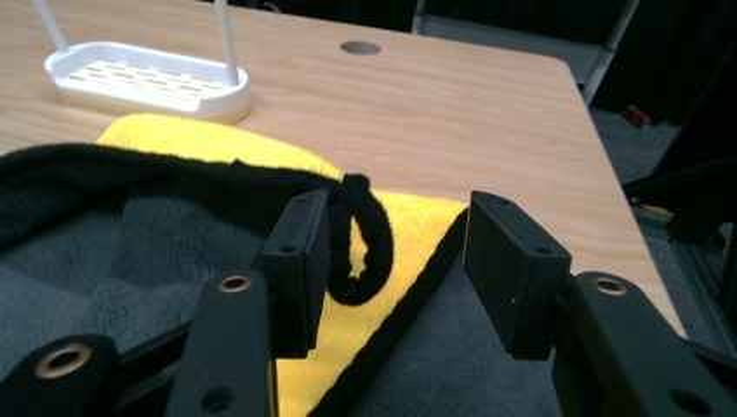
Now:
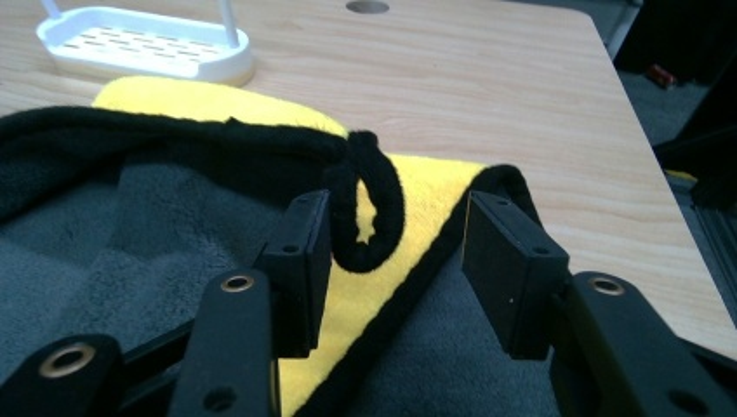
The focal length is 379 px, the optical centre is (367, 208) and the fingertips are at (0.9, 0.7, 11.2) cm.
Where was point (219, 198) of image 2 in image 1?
[219, 231]
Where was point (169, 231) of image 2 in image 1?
[171, 262]
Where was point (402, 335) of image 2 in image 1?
[389, 365]
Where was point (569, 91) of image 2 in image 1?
[546, 133]
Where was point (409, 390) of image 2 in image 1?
out of view
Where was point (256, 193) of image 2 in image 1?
[254, 226]
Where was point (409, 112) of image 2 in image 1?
[398, 150]
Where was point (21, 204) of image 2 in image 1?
[24, 231]
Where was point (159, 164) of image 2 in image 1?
[163, 197]
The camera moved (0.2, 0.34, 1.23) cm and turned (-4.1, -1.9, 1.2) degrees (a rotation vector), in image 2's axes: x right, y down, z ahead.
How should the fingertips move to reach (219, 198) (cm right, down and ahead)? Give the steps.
Same point in image 1: (219, 231)
Lens distortion: small
Corrected for the turn = (219, 231) rotated by (4.1, 1.9, -1.2) degrees = (234, 207)
Disparity in x = 234 - 219 = 15 px
Pixels from centre = 234 - 367 = -133 px
Depth = (focal length × move right - pixels from centre × move ahead) / disparity = (379 × 0.2 - (-133) × 1.23) / 15 = (75.8 - (-163.59)) / 15 = 239.39 / 15 = 16.0 cm
Right of the camera = (x - centre x) × depth / focal length = (219 - 367) × 16.0 / 379 = -6.2 cm
Down from the camera = (y - centre y) × depth / focal length = (198 - 208) × 16.0 / 379 = -0.4 cm
Offset = (right, down, depth) - fingertips = (-6.2, -0.4, 16.0) - (0.9, 0.7, 11.2) = (-7.1, -1.1, 4.8) cm
Would closing now pinch that exact spot? no
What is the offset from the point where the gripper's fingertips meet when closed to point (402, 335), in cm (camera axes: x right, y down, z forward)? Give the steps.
Same point in image 1: (389, 365)
Lens distortion: small
Corrected for the turn = (389, 365) rotated by (4.1, 1.9, -1.2) degrees = (404, 334)
Disparity in x = 404 - 402 = 2 px, too small to triangulate
Estimated depth ≈ 14.9 cm
Right of the camera = (x - centre x) × depth / focal length = (402 - 367) × 14.9 / 379 = 1.4 cm
Down from the camera = (y - centre y) × depth / focal length = (335 - 208) × 14.9 / 379 = 5.0 cm
Offset = (right, down, depth) - fingertips = (1.4, 5.0, 14.9) - (0.9, 0.7, 11.2) = (0.5, 4.3, 3.7) cm
Would closing now pinch that exact spot? no
